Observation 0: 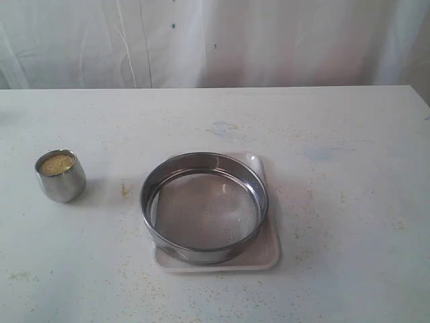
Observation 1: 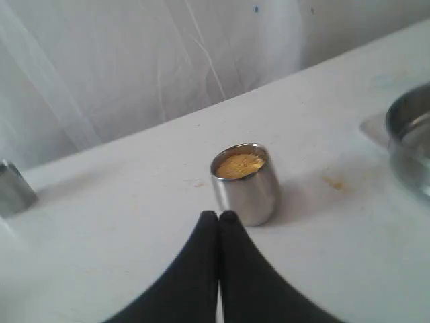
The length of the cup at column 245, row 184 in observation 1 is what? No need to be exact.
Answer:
0.10 meters.
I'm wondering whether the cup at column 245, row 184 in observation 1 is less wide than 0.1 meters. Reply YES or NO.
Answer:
YES.
